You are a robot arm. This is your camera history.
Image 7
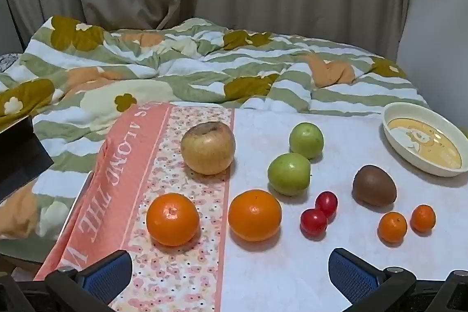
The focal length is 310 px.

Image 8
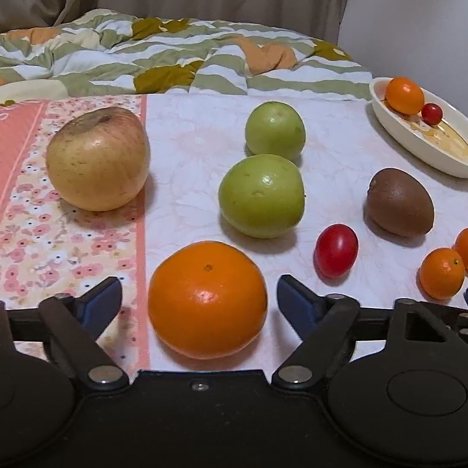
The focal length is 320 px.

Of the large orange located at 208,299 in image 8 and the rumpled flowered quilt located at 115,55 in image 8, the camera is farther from the rumpled flowered quilt.
